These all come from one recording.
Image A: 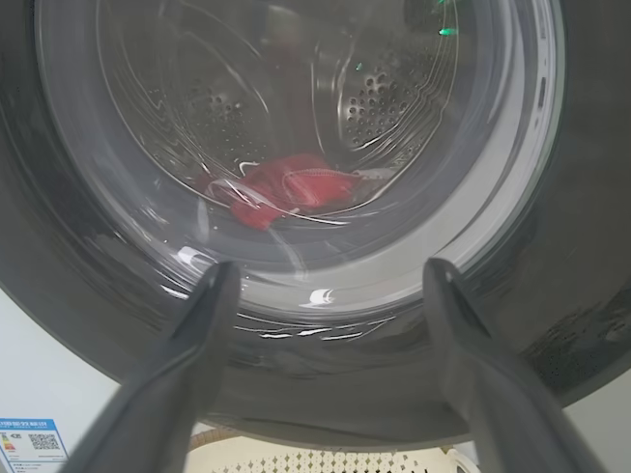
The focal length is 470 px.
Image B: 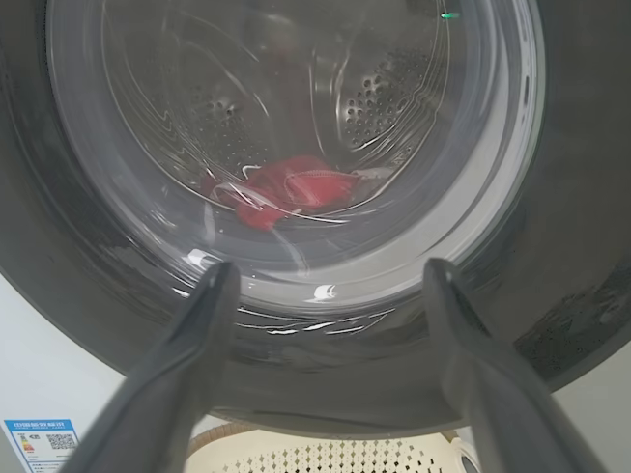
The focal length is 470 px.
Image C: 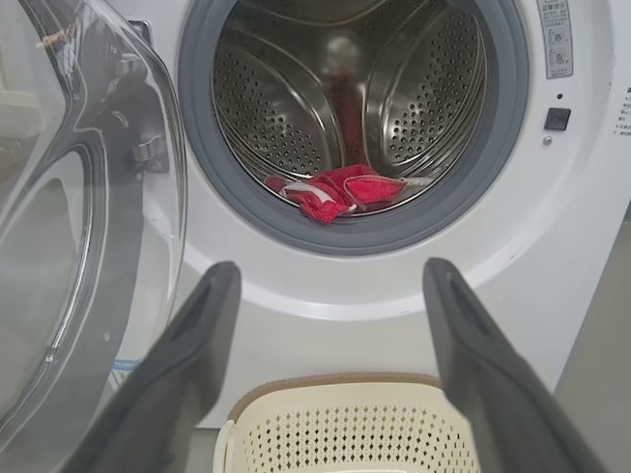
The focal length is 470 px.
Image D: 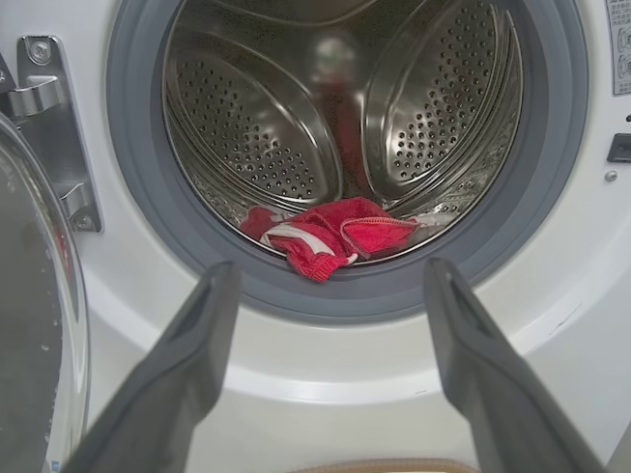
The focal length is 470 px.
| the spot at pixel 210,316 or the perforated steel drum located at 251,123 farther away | The perforated steel drum located at 251,123 |
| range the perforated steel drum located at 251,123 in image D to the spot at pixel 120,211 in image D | 374 mm |
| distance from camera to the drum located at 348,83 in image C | 801 mm |
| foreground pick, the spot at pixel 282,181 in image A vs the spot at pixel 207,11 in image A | The spot at pixel 207,11 in image A |
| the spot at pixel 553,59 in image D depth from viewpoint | 311 mm |
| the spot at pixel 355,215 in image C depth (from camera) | 573 mm |
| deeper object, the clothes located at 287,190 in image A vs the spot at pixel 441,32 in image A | The clothes located at 287,190 in image A |
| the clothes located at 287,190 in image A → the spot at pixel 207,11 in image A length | 162 mm |
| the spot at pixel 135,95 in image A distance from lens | 366 mm |
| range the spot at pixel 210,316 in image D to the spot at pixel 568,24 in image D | 318 mm |
